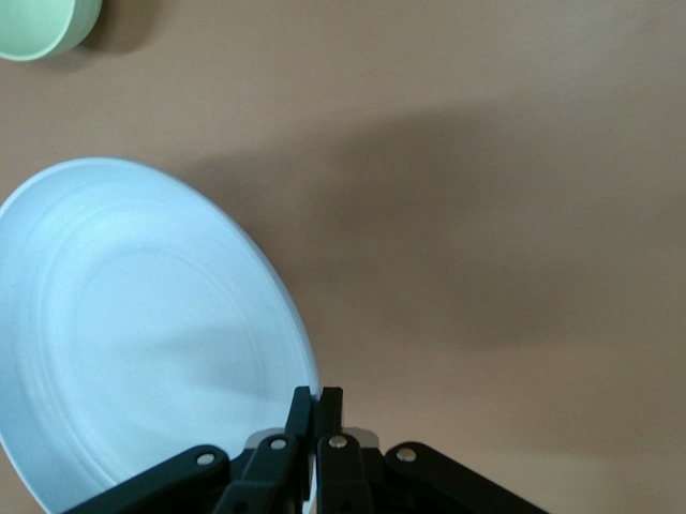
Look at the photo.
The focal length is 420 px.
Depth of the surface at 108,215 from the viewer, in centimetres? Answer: Its depth is about 17.7 centimetres.
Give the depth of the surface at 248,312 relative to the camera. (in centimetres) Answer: 17.7 centimetres, roughly.
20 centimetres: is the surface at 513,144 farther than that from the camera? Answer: yes
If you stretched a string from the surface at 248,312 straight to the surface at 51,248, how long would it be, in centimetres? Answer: roughly 9.8 centimetres
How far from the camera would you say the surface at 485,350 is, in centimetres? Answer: Estimated at 37.0 centimetres.
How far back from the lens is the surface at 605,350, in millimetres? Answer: I'd estimate 342 millimetres.
